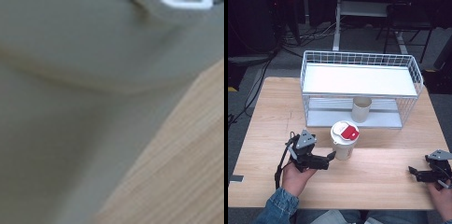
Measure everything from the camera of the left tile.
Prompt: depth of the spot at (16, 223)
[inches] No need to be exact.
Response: 7

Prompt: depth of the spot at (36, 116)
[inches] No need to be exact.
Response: 5

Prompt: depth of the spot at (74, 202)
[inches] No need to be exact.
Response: 7

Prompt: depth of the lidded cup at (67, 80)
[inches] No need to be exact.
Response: 5

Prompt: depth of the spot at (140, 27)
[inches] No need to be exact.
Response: 4

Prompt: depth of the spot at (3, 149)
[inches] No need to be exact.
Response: 6

